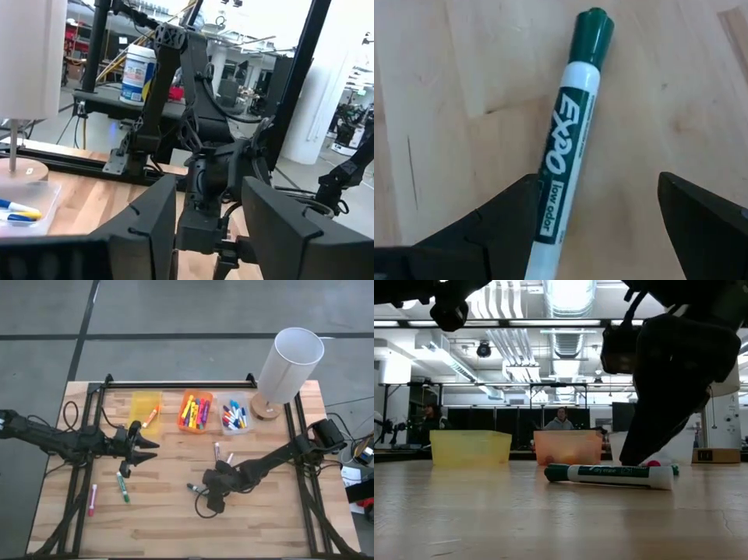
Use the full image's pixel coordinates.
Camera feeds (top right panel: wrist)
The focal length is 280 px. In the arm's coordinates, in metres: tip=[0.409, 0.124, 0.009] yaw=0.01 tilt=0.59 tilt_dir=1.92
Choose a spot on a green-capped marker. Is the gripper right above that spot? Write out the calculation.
Green-capped marker: at (561, 150)
Going straight down, the gripper lands at: (608, 187)
Error right in the picture ≈ -0.016 m
Error up in the picture ≈ 0.014 m
Picture right, in the arm's axes = (cos(yaw), sin(yaw)) = (cos(0.01), sin(0.01)) = (1.000, 0.010)
Picture up, in the arm's axes = (-sin(yaw), cos(yaw)) = (-0.010, 1.000)
Move = error right × picture right + error up × picture up = -0.016 × (1.000, 0.010) + 0.014 × (-0.010, 1.000) = (-0.016, 0.014) m
New position = tip + move = (0.409, 0.124) + (-0.016, 0.014) = (0.393, 0.138) m
Length of the move = √((-0.016)² + 0.014²) = 0.021 m
Lined up (within 0.02 m)? 0.021 ≥ 0.02, so no
